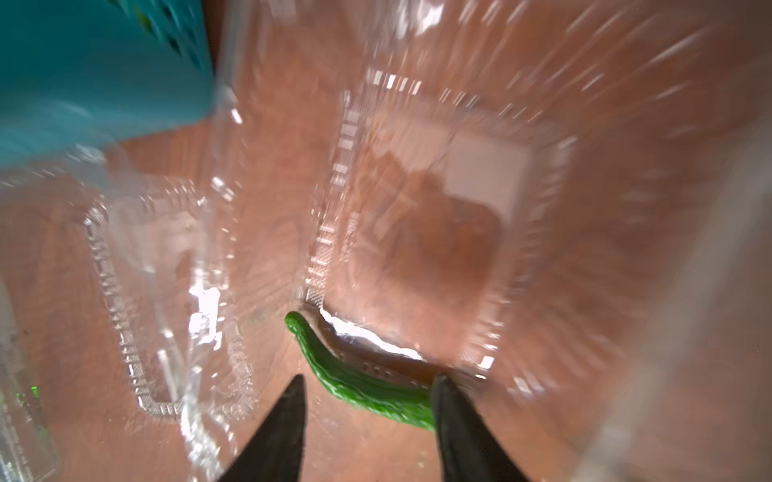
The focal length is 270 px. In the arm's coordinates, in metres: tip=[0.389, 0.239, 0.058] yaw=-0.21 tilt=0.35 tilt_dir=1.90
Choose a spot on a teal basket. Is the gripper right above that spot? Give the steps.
Teal basket: pixel (105, 66)
Going straight down, the gripper lands at: (396, 329)
Error right in the image ~ -0.081 m
Error up in the image ~ 0.099 m
Image right, in the arm's axes = (cos(yaw), sin(yaw)) = (cos(-0.21), sin(-0.21)) = (0.978, -0.208)
Image up, in the arm's axes = (-sin(yaw), cos(yaw)) = (0.208, 0.978)
Move = error right * image right + error up * image up = -0.081 * (0.978, -0.208) + 0.099 * (0.208, 0.978) = (-0.059, 0.114) m
New position = tip + move = (0.389, 0.239) + (-0.059, 0.114) = (0.330, 0.353) m
Length of the move = sqrt((-0.059)**2 + 0.114**2) = 0.128 m
Lined up (within 0.02 m)? 0.128 >= 0.02, so no
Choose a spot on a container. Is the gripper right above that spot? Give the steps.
Container: pixel (483, 181)
Going straight down, the gripper lands at: (396, 329)
Error right in the image ~ 0.038 m
Error up in the image ~ 0.070 m
Image right, in the arm's axes = (cos(yaw), sin(yaw)) = (cos(-0.21), sin(-0.21)) = (0.978, -0.208)
Image up, in the arm's axes = (-sin(yaw), cos(yaw)) = (0.208, 0.978)
Move = error right * image right + error up * image up = 0.038 * (0.978, -0.208) + 0.070 * (0.208, 0.978) = (0.052, 0.061) m
New position = tip + move = (0.389, 0.239) + (0.052, 0.061) = (0.441, 0.300) m
Length of the move = sqrt(0.052**2 + 0.061**2) = 0.080 m
Lined up (within 0.02 m)? 0.080 >= 0.02, so no
